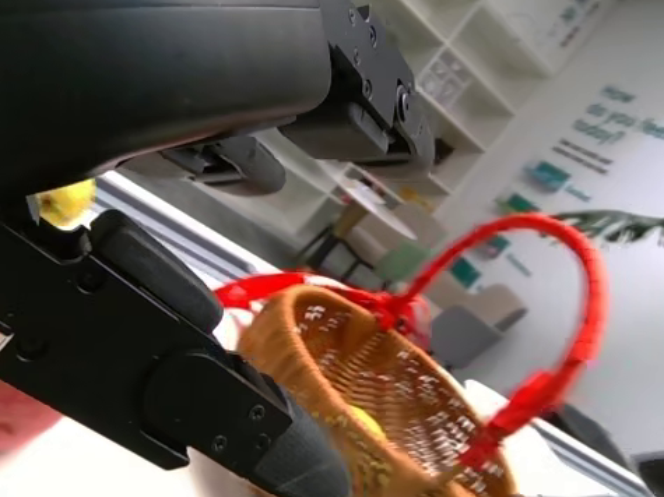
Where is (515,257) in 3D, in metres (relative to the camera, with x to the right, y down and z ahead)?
(1.160, 0.058, 3.522)

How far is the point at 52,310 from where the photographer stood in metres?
0.086

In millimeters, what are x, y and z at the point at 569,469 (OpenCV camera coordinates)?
(330, 309, 768)

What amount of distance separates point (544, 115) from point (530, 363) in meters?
1.817

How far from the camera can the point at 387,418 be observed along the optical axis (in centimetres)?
39.7

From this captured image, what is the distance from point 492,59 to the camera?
404.4 centimetres

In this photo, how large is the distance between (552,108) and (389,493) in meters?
4.080

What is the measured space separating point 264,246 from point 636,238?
219.5 centimetres

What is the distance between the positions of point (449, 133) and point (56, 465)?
418.2cm

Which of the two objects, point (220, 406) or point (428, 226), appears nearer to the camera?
point (220, 406)

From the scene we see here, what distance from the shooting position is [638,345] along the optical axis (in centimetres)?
271.0

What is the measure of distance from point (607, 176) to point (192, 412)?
3616 mm

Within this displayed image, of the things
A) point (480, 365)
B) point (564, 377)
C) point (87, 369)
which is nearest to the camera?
point (87, 369)

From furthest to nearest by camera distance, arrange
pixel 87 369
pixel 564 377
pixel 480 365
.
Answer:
pixel 480 365, pixel 564 377, pixel 87 369

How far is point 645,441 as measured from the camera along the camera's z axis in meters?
2.492

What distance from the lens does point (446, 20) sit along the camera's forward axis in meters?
3.813

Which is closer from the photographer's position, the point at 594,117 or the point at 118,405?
the point at 118,405

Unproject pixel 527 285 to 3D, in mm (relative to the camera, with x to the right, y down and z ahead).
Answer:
(1184, 224, 3362)

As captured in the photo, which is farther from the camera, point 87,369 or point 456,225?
point 456,225

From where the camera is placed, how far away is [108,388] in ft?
0.303

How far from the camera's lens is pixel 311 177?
384.8 centimetres

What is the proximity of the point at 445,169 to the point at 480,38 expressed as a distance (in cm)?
98.6

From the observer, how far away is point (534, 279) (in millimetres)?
3333
